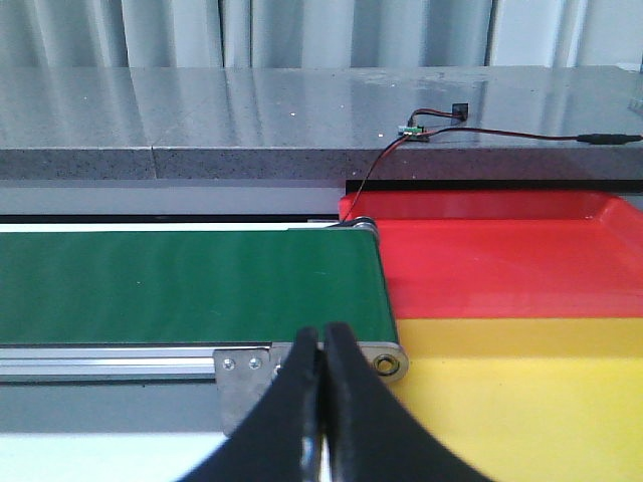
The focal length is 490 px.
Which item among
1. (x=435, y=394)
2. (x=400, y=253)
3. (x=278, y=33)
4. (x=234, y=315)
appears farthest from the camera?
(x=278, y=33)

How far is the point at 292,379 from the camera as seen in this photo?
0.087 metres

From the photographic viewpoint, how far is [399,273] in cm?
49.0

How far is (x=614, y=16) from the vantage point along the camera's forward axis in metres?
1.076

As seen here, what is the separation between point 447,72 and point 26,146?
788mm

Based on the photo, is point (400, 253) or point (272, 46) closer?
point (400, 253)

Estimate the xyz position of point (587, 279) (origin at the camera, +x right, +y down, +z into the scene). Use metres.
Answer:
(0.256, 0.048, 0.475)

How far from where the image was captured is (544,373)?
36.2 cm

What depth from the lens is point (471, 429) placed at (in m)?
0.318

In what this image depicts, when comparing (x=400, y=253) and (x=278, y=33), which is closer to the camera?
(x=400, y=253)

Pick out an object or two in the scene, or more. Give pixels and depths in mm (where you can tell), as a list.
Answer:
- thin wire (482, 132)
- grey ledge (252, 125)
- yellow tray (522, 393): 345 mm
- red tray (502, 252): 524 mm

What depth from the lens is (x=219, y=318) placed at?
316 mm

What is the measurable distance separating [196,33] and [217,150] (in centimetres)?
67.3

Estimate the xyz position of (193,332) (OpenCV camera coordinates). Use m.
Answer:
(-0.076, 0.063, 0.304)

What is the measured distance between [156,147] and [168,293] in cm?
27.3

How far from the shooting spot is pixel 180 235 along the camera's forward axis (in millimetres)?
422

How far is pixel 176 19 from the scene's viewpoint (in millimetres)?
1113

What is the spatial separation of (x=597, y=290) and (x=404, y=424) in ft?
1.494
